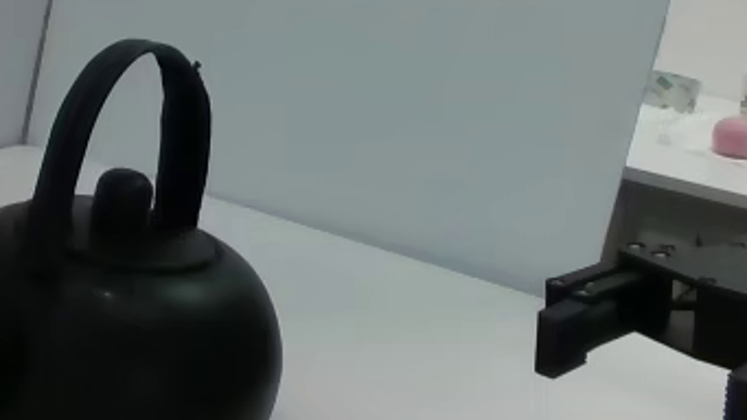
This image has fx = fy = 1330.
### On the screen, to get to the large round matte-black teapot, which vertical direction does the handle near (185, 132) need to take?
down

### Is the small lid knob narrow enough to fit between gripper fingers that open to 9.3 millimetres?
no

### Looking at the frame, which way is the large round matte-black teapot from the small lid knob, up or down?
down

